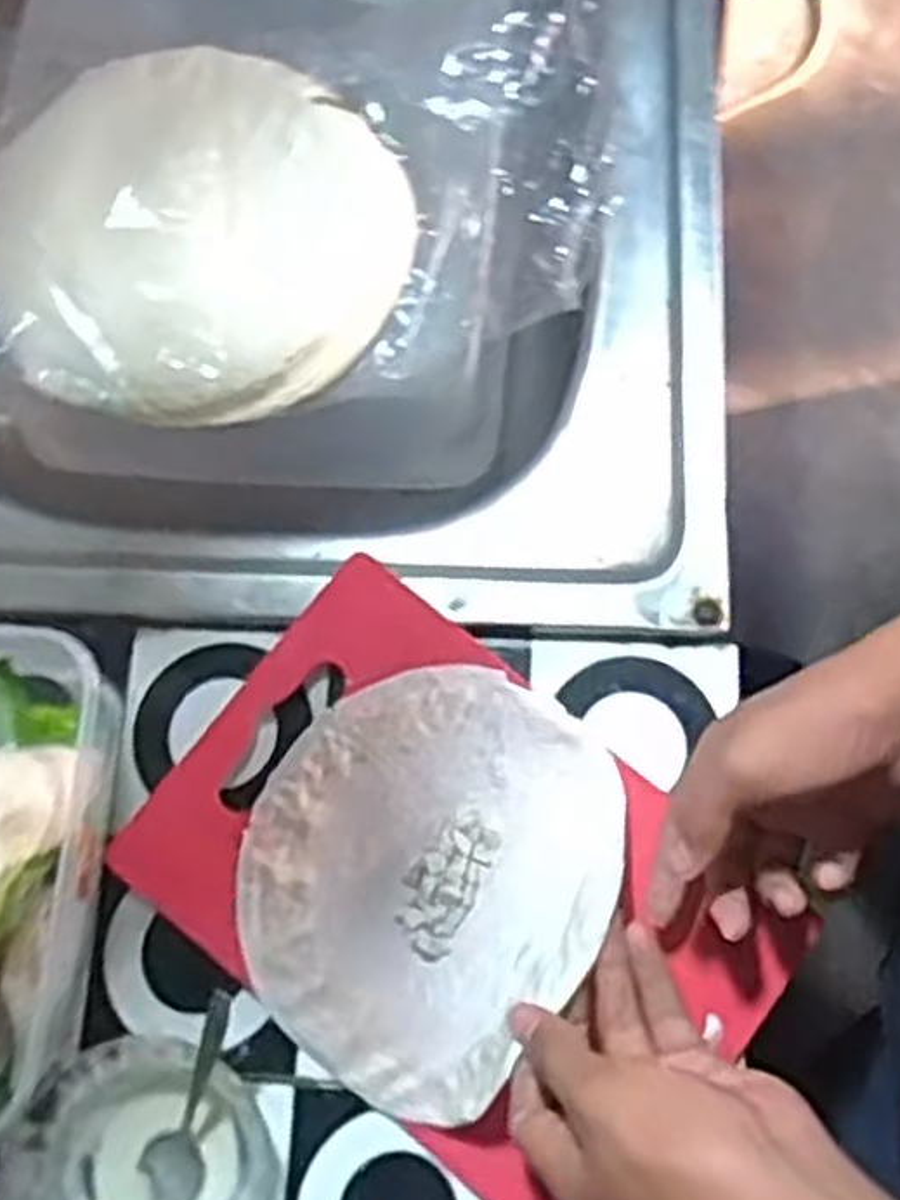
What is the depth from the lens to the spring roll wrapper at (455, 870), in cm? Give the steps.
Opposite edges: (437, 665), (434, 1129)
True size across the line of sight ≈ 20.6 cm
Apparent size = sqrt((437 - 434)^2 + (1129 - 665)^2) = 464 px
Focal length ≈ 1180 px
Distance = focal length * true size / apparent size = 1180 * 20.6 / 464 = 52.4 cm
